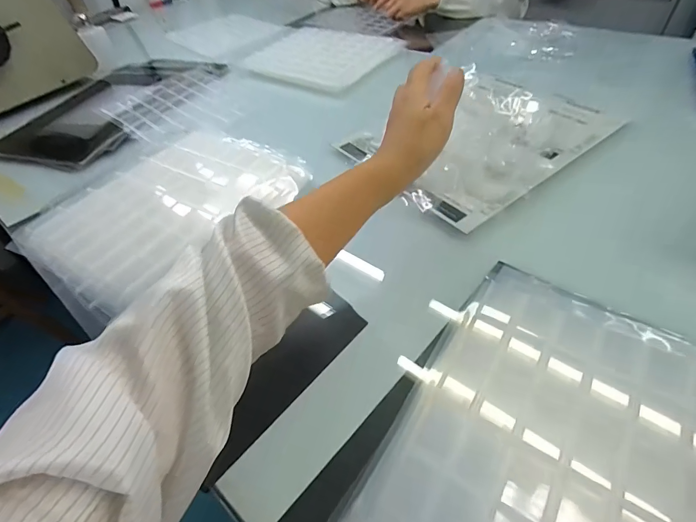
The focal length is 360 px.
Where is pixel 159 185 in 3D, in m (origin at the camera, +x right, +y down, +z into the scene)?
(-0.247, -0.099, 0.474)

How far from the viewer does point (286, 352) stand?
32.3cm

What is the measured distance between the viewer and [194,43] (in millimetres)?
1504

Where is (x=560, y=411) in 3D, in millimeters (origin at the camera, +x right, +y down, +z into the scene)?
(352, 250, 599)

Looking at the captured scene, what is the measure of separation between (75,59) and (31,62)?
113mm

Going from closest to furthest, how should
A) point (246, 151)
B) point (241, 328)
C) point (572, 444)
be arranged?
point (241, 328) → point (246, 151) → point (572, 444)

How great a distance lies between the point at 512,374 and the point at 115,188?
670mm

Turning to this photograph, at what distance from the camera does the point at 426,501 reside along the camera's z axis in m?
0.235

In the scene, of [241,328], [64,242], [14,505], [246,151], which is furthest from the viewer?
[246,151]

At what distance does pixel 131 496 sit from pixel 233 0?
1.834 meters

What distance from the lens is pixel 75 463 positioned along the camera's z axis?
14.8 centimetres

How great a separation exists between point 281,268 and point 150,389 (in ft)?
0.334

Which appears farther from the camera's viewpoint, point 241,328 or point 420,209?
point 420,209

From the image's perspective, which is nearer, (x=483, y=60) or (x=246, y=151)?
(x=246, y=151)

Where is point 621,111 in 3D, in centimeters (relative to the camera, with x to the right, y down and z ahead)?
(42.6, -23.4, 56.5)

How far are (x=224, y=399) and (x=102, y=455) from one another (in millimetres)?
75

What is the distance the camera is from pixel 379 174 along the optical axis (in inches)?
11.56

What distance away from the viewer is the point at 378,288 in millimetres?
429

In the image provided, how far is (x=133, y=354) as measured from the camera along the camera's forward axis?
19.8 centimetres

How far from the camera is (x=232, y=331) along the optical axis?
0.756 ft

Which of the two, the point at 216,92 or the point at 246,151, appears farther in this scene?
the point at 216,92

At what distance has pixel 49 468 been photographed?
143 mm

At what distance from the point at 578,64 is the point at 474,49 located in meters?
0.199
